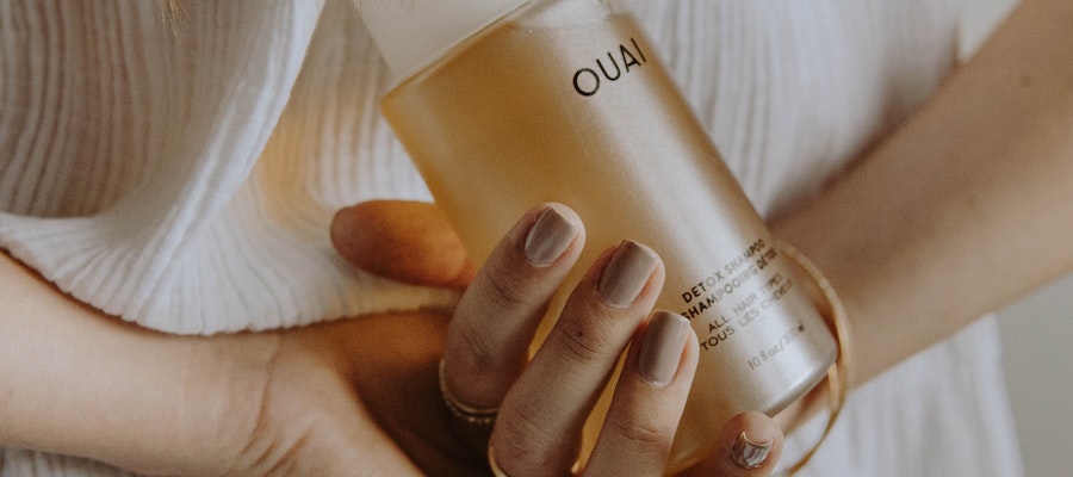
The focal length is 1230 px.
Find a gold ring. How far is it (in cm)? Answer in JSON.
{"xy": [464, 408], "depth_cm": 26.9}
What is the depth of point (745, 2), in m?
0.30
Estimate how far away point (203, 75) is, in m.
0.24
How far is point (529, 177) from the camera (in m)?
0.23
